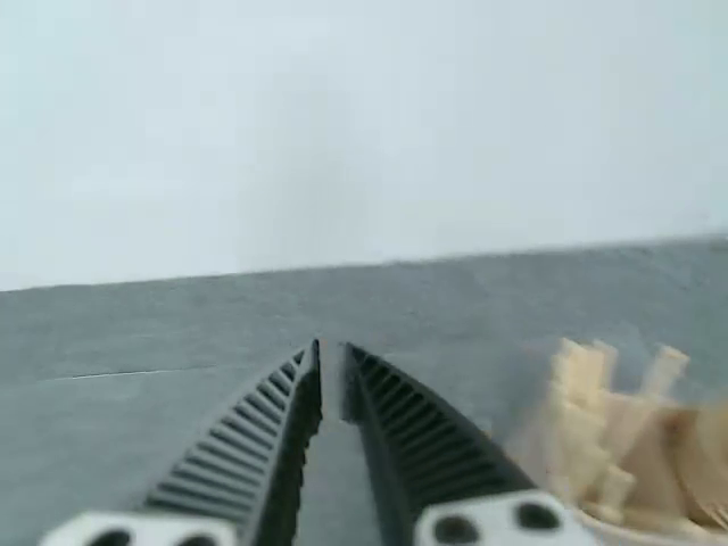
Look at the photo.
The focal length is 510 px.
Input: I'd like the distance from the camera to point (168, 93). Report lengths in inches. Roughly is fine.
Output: Around 14 in.
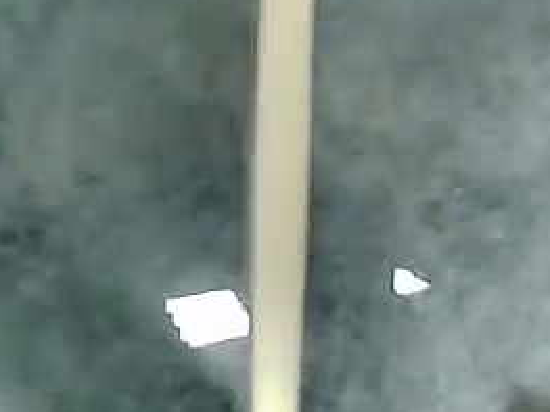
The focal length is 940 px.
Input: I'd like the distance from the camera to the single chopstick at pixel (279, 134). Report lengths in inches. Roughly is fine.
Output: Around 4 in.
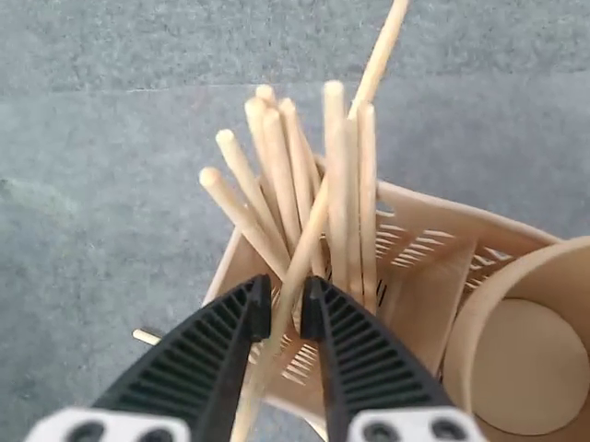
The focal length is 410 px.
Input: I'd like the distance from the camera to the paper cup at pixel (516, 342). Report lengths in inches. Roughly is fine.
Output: Around 6 in.
